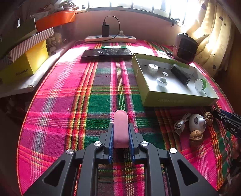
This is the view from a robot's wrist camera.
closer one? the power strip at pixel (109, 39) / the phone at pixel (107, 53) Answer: I'd say the phone.
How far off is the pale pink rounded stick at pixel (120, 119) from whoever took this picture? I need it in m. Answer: Depth: 0.112 meters.
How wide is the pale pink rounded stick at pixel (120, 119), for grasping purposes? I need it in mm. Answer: Around 17 millimeters, I'd say.
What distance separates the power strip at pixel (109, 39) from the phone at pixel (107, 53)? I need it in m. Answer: Estimated: 0.199 meters.
